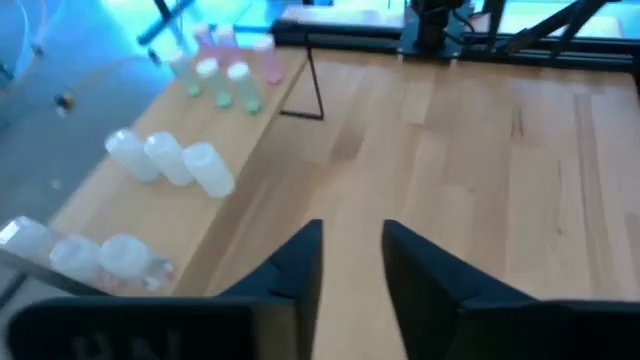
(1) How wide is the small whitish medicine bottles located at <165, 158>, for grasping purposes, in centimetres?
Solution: 3.2 cm
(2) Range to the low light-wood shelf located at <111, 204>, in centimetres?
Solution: 37.5 cm
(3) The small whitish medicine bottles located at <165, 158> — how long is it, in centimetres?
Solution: 6.5 cm
